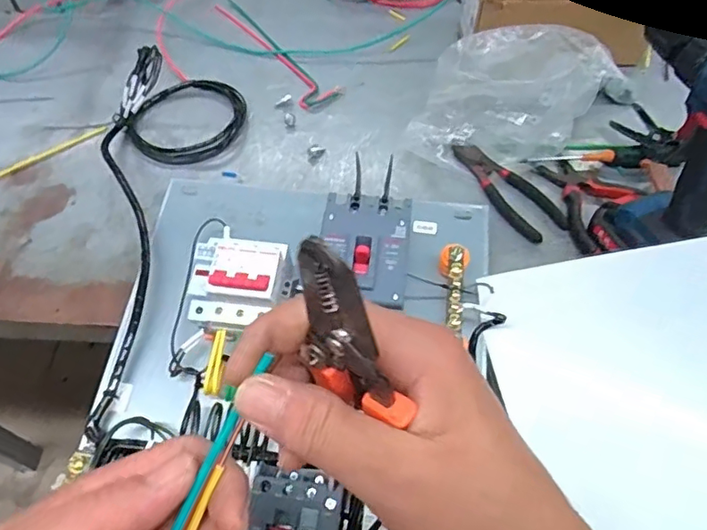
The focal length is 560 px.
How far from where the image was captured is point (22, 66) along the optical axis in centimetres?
72.2

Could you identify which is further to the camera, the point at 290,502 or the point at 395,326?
the point at 290,502

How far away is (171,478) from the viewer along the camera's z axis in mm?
213

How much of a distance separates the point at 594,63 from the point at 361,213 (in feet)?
1.18

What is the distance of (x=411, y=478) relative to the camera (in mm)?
191

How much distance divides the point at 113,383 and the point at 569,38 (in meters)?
0.58

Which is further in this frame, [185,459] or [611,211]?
[611,211]

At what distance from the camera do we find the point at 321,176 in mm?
619

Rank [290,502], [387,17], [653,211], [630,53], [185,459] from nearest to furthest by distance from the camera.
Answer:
[185,459]
[290,502]
[653,211]
[630,53]
[387,17]

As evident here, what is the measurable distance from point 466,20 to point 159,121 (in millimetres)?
404

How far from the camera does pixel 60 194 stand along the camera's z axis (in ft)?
1.97

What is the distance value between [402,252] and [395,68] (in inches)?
13.97

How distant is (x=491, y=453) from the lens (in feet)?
0.64

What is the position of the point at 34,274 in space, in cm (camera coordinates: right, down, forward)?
(-31.1, 0.9, 54.3)

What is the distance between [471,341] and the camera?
48.8 centimetres

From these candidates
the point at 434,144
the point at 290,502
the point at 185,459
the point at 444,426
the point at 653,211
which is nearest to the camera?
the point at 444,426

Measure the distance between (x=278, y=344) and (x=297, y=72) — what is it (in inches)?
22.69

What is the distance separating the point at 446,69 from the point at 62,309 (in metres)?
0.46

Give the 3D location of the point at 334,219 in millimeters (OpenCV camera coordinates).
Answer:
(-16, -38, 475)

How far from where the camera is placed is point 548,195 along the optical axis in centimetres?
59.7

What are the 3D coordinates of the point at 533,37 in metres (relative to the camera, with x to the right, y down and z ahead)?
(0.187, -0.237, 0.579)

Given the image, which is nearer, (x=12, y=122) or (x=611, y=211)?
(x=611, y=211)

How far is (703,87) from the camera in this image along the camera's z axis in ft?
1.39
